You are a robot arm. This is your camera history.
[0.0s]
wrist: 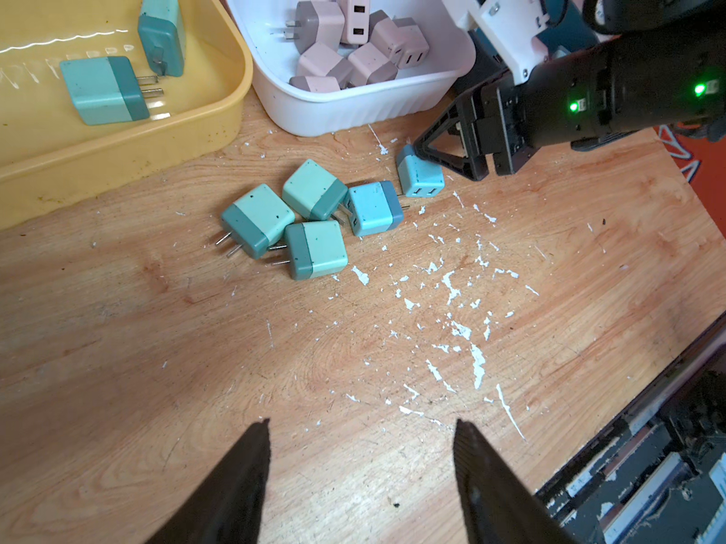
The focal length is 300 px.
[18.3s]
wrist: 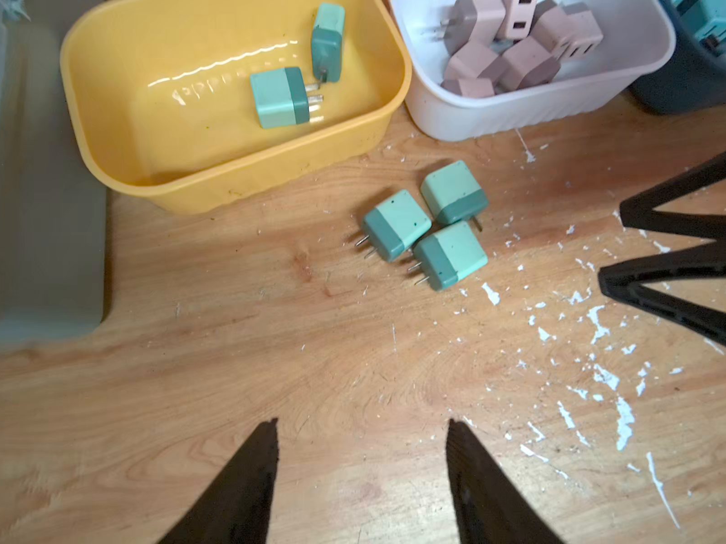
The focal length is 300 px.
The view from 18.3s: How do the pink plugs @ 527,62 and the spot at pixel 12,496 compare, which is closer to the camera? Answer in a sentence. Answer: The pink plugs @ 527,62 and the spot at pixel 12,496 differ in depth, and the closer of them is the spot at pixel 12,496.
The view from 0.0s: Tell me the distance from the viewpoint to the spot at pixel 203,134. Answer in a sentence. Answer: The spot at pixel 203,134 lies at roughly 23.3 cm from the camera.
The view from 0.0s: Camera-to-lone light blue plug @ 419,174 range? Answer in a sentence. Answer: The picture puts the lone light blue plug @ 419,174 at a depth of 30.8 cm.
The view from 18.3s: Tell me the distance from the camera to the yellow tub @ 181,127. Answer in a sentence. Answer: In camera coordinates, the yellow tub @ 181,127 has a depth of 27.5 cm.
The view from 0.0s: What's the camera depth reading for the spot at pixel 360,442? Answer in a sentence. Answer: Along the camera's viewing axis, the spot at pixel 360,442 is 24.6 cm out.
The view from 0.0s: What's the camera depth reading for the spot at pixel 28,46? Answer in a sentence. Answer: The range from the camera to the spot at pixel 28,46 is 23.8 cm.
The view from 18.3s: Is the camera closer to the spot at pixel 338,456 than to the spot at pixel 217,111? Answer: yes
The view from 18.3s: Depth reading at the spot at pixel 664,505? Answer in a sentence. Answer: Along the camera's viewing axis, the spot at pixel 664,505 is 24.2 cm out.
